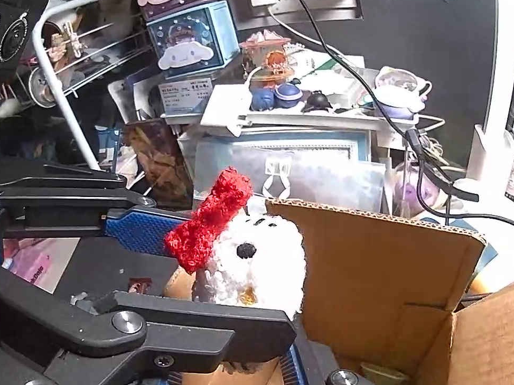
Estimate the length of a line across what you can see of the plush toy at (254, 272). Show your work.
Real size ~ 4.8 cm
Edge pixels: (194, 213), (296, 314)
Size in the image = sqrt((296 - 194)**2 + (314 - 213)**2) = 144 px
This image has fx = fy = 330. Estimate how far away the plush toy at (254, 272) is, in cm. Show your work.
Distance from the camera = focal length * real size / size in the image = 330 * 4.8 / 144 = 11.0 cm
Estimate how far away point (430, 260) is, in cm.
16.2
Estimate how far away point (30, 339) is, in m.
0.062
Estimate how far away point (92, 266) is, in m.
0.485
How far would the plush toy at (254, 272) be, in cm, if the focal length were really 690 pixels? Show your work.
Distance from the camera = focal length * real size / size in the image = 690 * 4.8 / 144 = 23.0 cm
